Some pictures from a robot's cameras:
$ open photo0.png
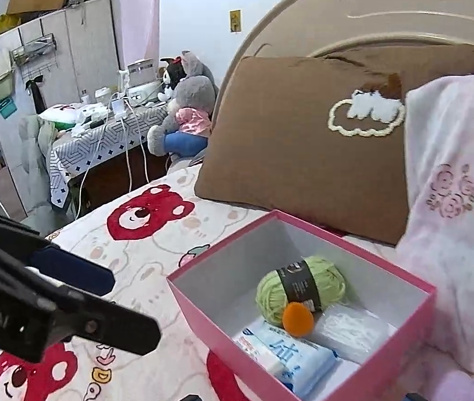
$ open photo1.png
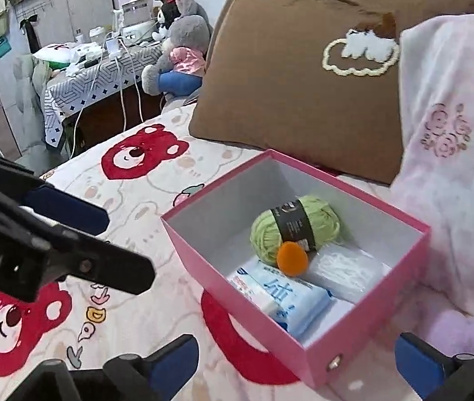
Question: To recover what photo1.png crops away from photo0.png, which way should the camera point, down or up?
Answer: up

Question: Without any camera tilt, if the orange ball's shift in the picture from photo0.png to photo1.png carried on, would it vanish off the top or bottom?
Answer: top

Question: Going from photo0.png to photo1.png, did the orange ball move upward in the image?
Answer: yes

